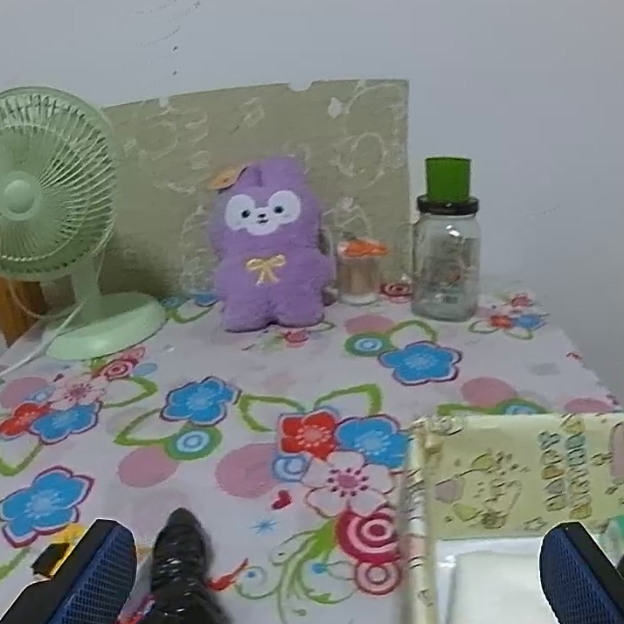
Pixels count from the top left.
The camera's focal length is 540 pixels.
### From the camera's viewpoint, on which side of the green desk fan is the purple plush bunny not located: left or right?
left

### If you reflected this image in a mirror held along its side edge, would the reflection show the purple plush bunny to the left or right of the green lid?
right

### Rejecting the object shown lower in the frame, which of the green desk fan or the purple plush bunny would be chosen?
the green desk fan

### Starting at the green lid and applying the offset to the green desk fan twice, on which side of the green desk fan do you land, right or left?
left

